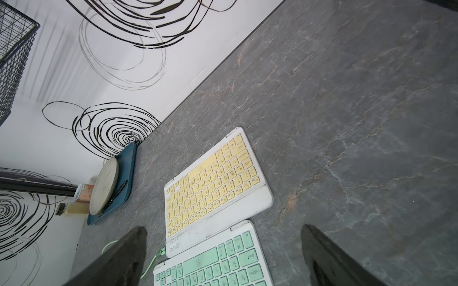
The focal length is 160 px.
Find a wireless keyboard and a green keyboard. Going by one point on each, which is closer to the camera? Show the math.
Wireless keyboard: at (220, 192), depth ≈ 28.8 cm
Green keyboard: at (231, 263), depth ≈ 23.3 cm
Compare the depths: 23.3 < 28.8
Closer: green keyboard
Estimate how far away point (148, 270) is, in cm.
33.9
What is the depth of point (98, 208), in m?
0.574
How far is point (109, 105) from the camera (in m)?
0.513
